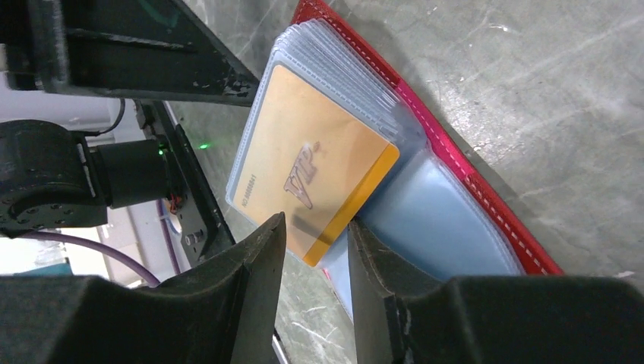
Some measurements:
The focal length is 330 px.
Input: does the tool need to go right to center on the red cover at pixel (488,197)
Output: yes
